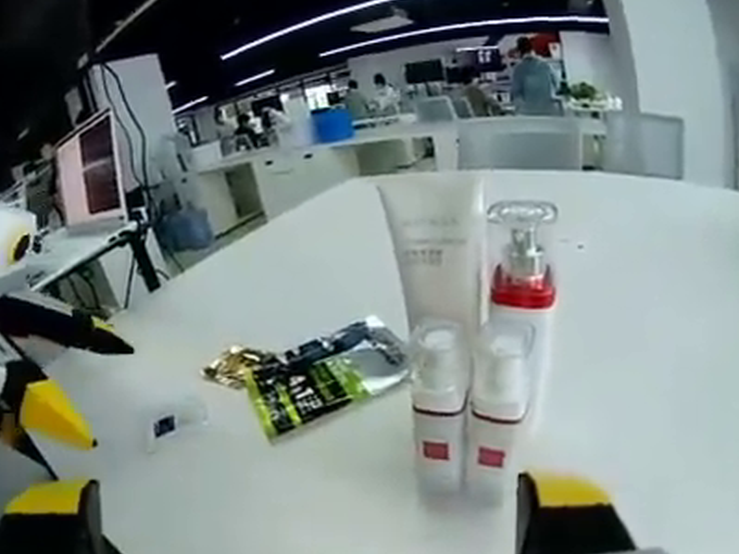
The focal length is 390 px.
The z-distance from the camera to the surface at (597, 302) is thirty-nine centimetres.
In the depth comparison of the surface at (373, 295) and the surface at (339, 4), the closer one is the surface at (373, 295).
The surface at (397, 527) sits twenty-one centimetres from the camera.
Checking the surface at (221, 158) against the surface at (604, 275), the farther from the camera turns out to be the surface at (221, 158).
The real-world distance between the surface at (339, 4) and the surface at (604, 275) is approximately four hundred eighty-three centimetres.
The Euclidean distance from the surface at (595, 91) to the surface at (397, 527) measures five hundred forty-six centimetres.
